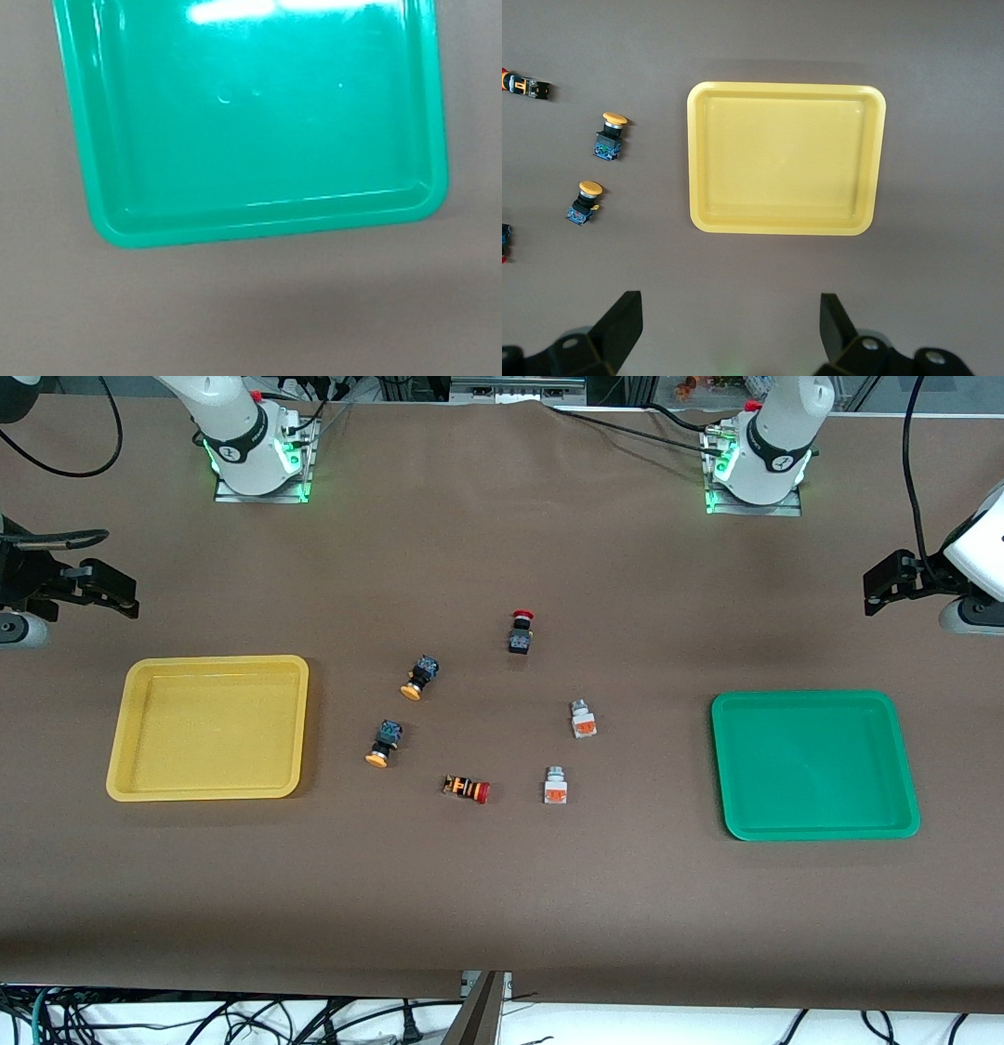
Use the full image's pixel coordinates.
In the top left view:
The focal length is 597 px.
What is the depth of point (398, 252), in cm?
58.8
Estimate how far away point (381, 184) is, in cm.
57.3
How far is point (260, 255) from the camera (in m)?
0.59
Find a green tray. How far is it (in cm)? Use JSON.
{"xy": [255, 80], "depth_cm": 55.7}
